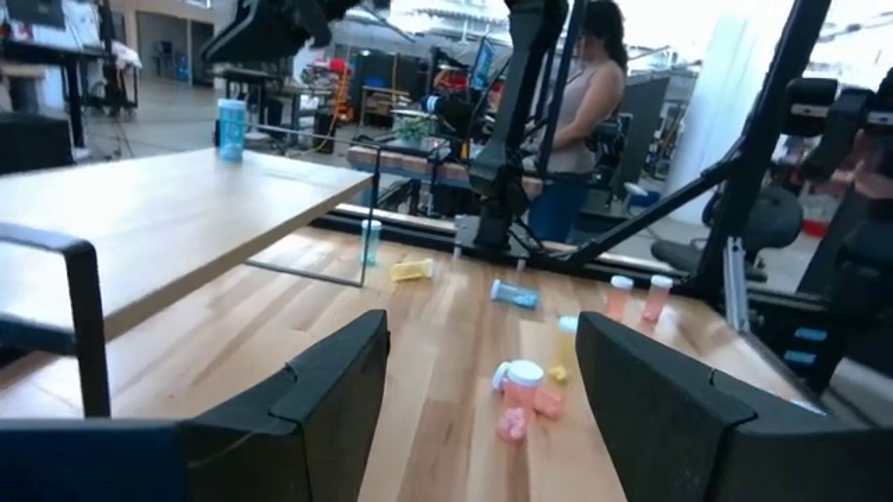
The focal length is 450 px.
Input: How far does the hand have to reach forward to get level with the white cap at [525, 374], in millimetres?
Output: Approx. 195 mm
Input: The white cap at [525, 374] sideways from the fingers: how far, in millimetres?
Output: 46 mm to the right
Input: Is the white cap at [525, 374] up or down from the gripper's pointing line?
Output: Down
